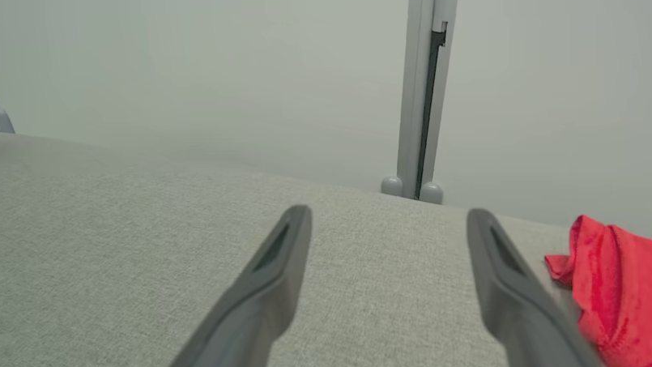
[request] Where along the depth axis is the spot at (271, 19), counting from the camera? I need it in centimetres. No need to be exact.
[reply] 65
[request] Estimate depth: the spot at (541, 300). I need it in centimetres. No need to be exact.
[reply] 7
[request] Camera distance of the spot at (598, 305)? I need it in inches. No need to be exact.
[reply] 8
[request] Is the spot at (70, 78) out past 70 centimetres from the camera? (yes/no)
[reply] Yes
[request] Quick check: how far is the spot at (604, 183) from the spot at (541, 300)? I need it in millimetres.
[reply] 603
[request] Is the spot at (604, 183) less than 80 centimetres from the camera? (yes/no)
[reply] Yes
